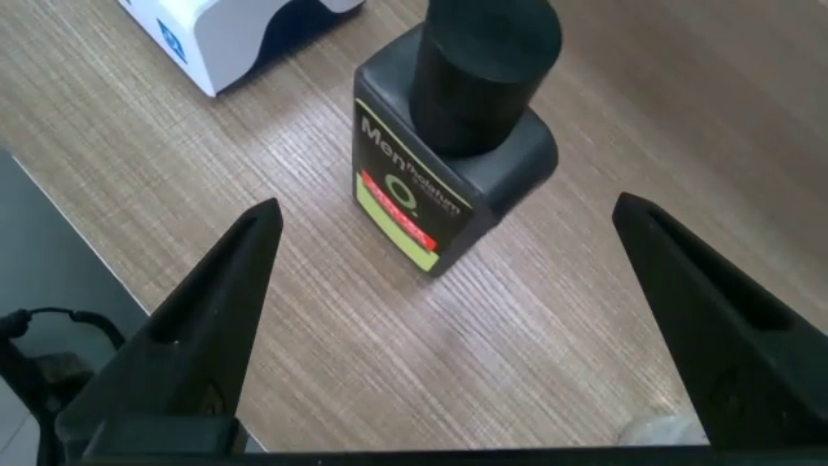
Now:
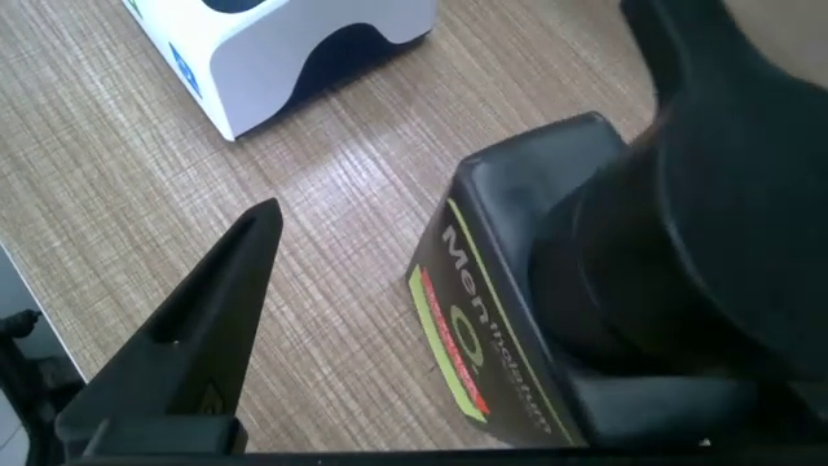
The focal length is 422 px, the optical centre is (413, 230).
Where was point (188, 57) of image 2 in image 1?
[174, 27]
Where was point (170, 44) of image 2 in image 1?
[157, 20]
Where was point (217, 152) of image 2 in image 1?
[202, 107]
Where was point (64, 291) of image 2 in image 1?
[94, 219]
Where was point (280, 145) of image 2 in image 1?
[252, 99]
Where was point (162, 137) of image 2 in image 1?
[156, 99]
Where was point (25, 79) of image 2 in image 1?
[38, 60]
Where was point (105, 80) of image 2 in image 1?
[104, 57]
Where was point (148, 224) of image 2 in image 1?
[153, 165]
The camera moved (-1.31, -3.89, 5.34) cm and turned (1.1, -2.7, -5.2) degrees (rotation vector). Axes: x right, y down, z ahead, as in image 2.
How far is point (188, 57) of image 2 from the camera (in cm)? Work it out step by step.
Same point in image 1: (174, 27)
Lens distortion: small
Corrected for the turn = (174, 27) rotated by (-1.1, 2.7, 5.2) degrees = (220, 22)
Shift in y = 22 - 57 = -35 px
Pixels from centre = 22 - 230 = -208 px
Depth = (focal length * move down - pixels from centre * move ahead) / shift = (422 * (-3.89) - (-208) * 5.34) / (-35) = (-1641.58 - (-1110.72)) / (-35) = -530.86 / (-35) = 15.2 cm
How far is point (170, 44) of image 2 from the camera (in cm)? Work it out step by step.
Same point in image 1: (157, 20)
Lens distortion: small
Corrected for the turn = (157, 20) rotated by (-1.1, 2.7, 5.2) degrees = (204, 15)
Shift in x = 204 - 170 = 34 px
Pixels from centre = 204 - 413 = -209 px
Depth = (focal length * move right - pixels from centre * move ahead) / shift = (422 * (-1.31) - (-209) * 5.34) / 34 = (-552.82 - (-1116.06)) / 34 = 563.24 / 34 = 16.6 cm
